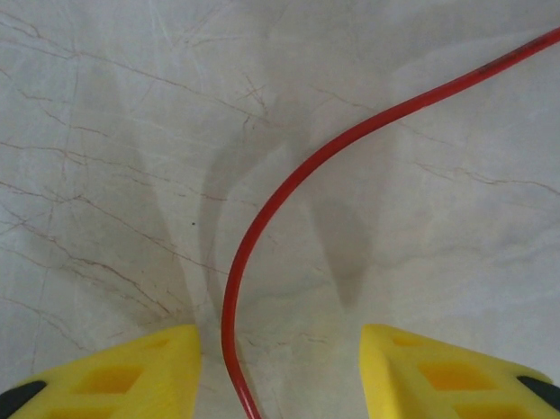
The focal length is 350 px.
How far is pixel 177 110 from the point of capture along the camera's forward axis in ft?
0.273

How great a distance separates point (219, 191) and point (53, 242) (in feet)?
0.140

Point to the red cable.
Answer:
(264, 209)

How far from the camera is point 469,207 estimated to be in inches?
3.69

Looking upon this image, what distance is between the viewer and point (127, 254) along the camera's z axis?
3.46 inches

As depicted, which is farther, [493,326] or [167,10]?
[493,326]

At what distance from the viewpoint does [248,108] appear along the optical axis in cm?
8.5

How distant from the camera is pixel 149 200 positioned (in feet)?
0.283

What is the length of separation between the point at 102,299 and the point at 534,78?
0.406 ft

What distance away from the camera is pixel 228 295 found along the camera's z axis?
0.301 feet

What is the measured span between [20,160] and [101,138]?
2.0 cm

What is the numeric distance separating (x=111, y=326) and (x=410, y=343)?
74 mm

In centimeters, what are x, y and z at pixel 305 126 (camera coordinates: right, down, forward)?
(0.6, -2.0, 8.7)

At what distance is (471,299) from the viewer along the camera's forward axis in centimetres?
9.8

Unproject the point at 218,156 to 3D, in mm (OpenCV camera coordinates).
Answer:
(-15, -13, 86)

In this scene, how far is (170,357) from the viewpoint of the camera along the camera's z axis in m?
0.072
